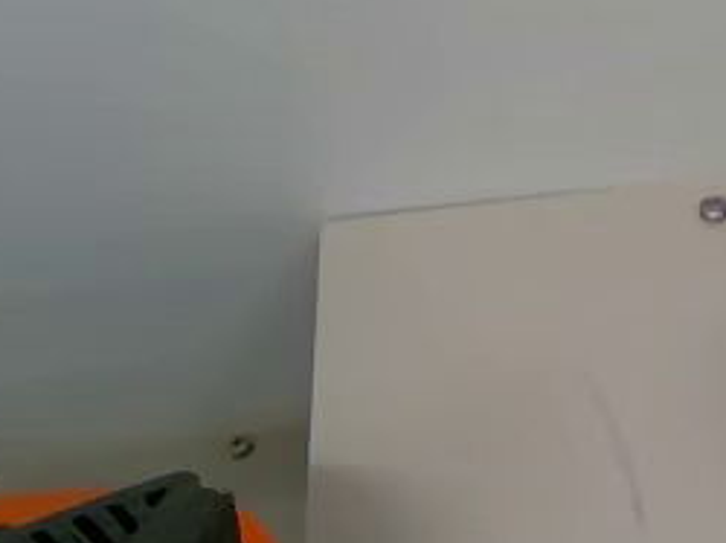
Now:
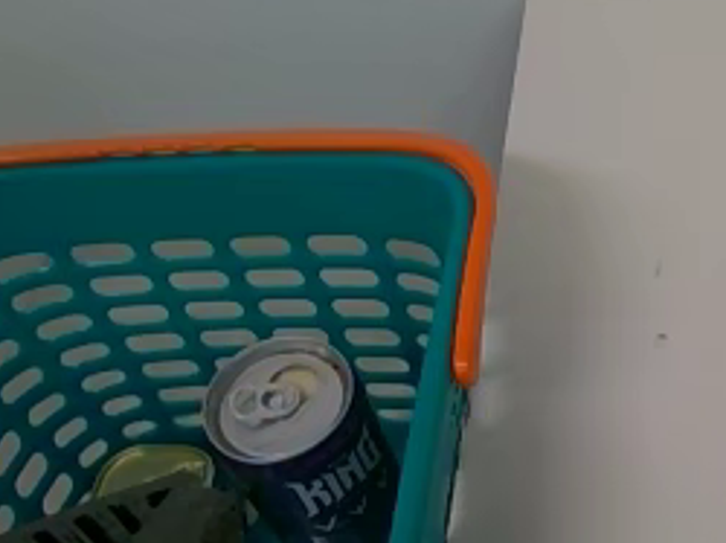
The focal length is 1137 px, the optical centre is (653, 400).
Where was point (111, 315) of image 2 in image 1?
out of view
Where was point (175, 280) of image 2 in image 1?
out of view
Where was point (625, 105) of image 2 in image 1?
[440, 384]
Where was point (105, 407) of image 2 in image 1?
out of view
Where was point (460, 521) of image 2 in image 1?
out of view
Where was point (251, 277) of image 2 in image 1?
out of view
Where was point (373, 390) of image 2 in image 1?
out of view
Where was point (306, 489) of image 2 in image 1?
out of view
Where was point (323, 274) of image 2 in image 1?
out of view
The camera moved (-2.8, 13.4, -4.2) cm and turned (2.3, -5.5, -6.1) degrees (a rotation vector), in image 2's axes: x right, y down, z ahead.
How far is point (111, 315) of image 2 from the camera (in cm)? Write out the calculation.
Match in image 1: out of view, so can't triangulate
Estimated depth ≈ 50.3 cm
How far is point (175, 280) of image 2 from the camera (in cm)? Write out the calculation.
Match in image 1: out of view, so can't triangulate
Estimated depth ≈ 48.9 cm
